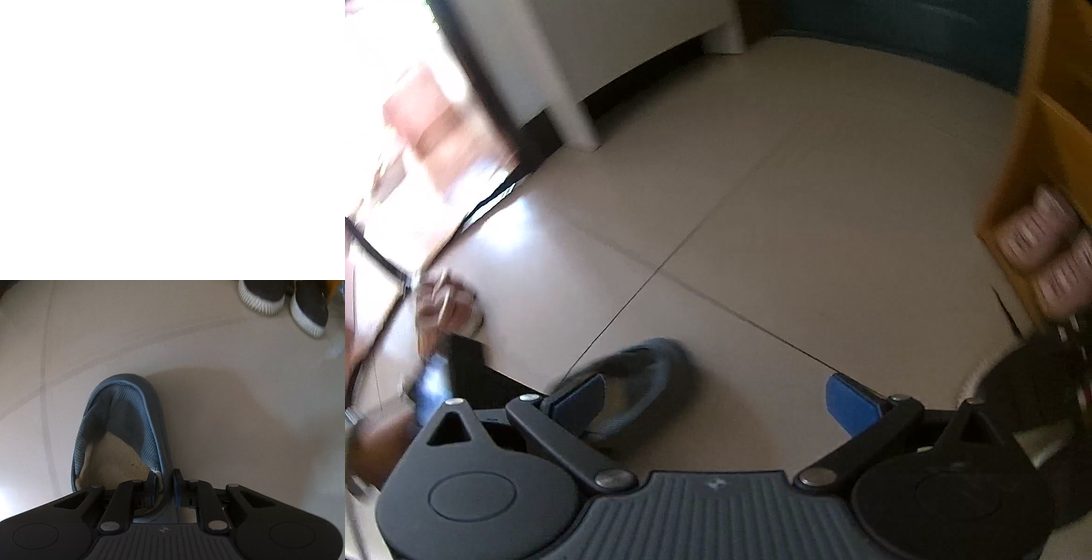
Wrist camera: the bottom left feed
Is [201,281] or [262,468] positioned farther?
[201,281]

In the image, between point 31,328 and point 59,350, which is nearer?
point 59,350

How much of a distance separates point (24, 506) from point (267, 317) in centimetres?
49.6

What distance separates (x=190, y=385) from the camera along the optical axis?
21.5cm

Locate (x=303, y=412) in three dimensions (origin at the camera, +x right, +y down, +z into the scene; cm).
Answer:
(17.3, -1.3, 19.7)

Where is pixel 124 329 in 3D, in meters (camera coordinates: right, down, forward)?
(-0.076, -0.148, 0.264)

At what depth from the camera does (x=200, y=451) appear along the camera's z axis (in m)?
0.184

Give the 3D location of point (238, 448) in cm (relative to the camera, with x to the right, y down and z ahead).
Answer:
(6.9, 2.9, 18.3)

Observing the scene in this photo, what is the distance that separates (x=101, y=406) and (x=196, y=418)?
0.099m

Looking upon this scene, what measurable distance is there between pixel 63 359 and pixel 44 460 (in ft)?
0.540

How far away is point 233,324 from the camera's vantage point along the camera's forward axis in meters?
0.261

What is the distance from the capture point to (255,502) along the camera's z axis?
0.078 meters

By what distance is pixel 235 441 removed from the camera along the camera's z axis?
186 millimetres

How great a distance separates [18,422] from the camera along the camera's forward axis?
21.0 centimetres

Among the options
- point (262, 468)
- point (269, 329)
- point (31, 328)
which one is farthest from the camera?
point (31, 328)

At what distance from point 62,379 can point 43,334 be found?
0.178 meters

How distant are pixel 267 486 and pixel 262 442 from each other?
0.160ft

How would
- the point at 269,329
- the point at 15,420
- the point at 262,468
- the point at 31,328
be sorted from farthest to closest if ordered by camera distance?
the point at 31,328 > the point at 269,329 > the point at 15,420 > the point at 262,468

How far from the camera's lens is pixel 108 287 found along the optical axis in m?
0.337

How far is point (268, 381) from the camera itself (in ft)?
0.705

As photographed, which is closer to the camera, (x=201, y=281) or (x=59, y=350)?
(x=59, y=350)

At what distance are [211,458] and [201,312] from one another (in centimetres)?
24.4

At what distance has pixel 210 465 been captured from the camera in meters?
0.178
